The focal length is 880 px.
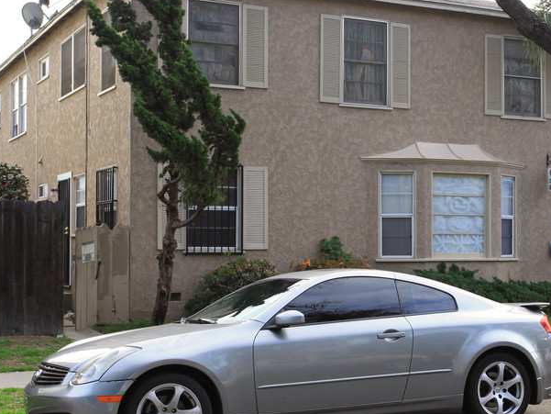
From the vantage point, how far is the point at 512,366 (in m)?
7.83

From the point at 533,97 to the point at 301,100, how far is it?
17.4 ft

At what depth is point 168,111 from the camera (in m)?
12.2

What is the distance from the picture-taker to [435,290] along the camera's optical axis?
25.8ft

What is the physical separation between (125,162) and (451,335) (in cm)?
864

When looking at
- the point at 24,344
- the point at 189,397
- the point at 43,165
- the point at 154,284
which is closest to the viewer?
the point at 189,397

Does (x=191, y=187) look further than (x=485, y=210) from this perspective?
No

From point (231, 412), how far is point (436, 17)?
39.4 feet

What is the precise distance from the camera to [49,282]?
42.7 feet

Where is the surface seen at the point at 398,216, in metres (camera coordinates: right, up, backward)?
(2.32, -0.17, -16.46)

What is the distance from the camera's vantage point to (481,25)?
17.4 meters

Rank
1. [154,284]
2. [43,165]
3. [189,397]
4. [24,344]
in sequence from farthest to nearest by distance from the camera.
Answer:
1. [43,165]
2. [154,284]
3. [24,344]
4. [189,397]

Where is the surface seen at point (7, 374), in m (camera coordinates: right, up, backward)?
(-3.07, -1.92, -10.21)

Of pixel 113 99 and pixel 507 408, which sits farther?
pixel 113 99

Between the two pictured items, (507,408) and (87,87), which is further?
(87,87)

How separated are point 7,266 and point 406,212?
7.36 metres

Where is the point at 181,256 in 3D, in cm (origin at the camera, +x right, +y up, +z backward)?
(-158, -83, -1486)

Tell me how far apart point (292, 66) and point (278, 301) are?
359 inches

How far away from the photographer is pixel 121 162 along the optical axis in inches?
596

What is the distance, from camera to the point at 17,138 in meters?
22.6

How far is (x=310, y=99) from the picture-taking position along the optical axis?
15905mm

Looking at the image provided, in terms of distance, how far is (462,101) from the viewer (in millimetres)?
17143

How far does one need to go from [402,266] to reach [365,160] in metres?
2.11
